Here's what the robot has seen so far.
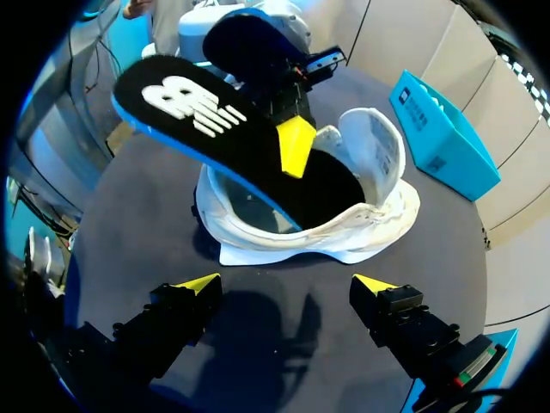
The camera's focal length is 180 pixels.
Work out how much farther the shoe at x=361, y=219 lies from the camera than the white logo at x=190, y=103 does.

Approx. 6.8 centimeters

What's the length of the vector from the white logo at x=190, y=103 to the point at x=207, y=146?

Approx. 2.4 centimeters

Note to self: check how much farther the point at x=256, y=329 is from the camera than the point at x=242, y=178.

Approx. 7.9 centimeters

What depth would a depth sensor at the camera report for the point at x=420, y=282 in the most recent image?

Approx. 21.6 centimeters

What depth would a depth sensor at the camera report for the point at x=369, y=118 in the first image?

Approx. 10.9 centimeters

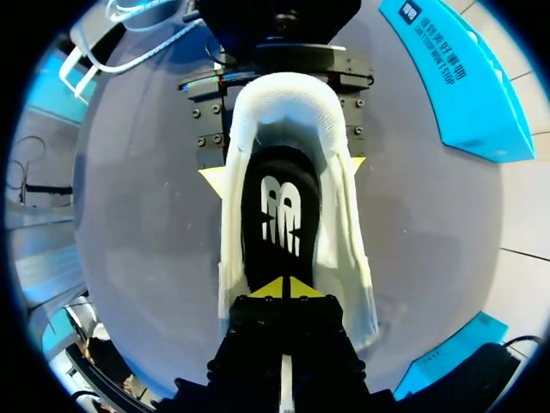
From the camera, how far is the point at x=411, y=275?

Approx. 18.6 centimeters

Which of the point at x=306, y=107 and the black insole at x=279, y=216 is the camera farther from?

The black insole at x=279, y=216

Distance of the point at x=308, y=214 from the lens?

Approx. 10.8 centimeters

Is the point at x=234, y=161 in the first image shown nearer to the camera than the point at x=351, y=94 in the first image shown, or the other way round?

The point at x=234, y=161 in the first image shown

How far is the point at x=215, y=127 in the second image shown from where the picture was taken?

Approx. 10.2 centimeters

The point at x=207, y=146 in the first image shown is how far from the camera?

Approx. 7.4 centimeters

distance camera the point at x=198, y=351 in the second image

Approx. 17.6 centimeters

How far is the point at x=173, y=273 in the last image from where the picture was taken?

Approx. 16.9 centimeters

